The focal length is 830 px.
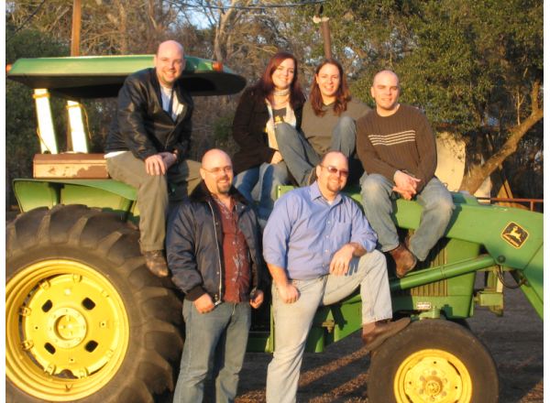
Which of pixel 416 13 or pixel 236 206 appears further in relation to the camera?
pixel 416 13

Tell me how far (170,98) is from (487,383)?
274cm

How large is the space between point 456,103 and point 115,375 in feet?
56.5

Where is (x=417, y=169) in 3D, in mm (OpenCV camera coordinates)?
(940, -209, 5484)

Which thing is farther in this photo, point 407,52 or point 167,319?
point 407,52

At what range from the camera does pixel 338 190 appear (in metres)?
5.16

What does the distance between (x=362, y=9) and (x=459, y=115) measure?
3774 millimetres

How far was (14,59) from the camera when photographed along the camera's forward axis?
22453 mm

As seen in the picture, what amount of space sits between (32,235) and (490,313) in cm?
653

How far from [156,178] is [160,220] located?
27cm

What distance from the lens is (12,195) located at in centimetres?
2295

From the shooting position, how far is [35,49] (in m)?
22.1

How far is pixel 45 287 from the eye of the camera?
548cm

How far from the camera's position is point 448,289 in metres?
5.70

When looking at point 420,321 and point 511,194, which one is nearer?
point 420,321

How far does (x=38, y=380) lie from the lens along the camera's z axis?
17.7 feet

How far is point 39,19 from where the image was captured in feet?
92.4

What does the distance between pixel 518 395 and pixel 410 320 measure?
1.49 m

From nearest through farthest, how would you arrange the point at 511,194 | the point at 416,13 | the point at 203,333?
the point at 203,333, the point at 416,13, the point at 511,194

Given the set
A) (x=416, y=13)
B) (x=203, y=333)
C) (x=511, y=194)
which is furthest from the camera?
(x=511, y=194)

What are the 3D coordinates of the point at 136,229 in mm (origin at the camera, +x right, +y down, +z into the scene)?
(-889, 179, 5324)

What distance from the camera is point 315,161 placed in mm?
5785

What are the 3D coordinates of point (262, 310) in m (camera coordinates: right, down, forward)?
(-0.08, 0.72, 5.55)
